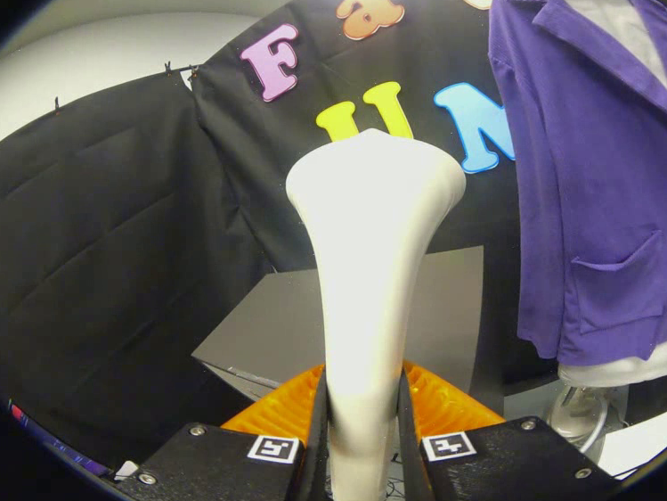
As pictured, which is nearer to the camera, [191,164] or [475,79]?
[475,79]

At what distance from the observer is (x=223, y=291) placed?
3.499 feet

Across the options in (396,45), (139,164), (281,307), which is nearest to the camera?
(281,307)

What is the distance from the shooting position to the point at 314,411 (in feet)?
0.31

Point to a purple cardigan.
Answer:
[607,176]

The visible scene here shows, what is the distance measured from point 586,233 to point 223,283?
1107 mm

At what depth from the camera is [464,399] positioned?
9.1 cm

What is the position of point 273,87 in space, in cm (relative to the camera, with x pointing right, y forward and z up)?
(-22.8, 87.8, 66.1)

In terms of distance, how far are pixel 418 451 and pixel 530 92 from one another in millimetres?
333

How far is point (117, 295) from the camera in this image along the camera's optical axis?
2.494ft

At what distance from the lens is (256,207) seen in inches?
44.33

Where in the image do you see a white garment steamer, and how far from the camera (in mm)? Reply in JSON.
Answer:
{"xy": [367, 266], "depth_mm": 118}

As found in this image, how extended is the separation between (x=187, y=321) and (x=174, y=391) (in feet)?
1.07

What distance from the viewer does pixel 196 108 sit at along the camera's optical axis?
1.02m

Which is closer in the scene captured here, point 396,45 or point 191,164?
point 396,45

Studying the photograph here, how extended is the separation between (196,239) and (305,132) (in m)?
0.60

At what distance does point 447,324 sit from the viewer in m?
0.32

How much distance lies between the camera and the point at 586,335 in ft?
0.88

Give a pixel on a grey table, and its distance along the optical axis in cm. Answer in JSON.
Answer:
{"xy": [278, 318], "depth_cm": 50.8}

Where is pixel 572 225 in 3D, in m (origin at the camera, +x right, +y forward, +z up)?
(0.257, 0.238, 0.028)
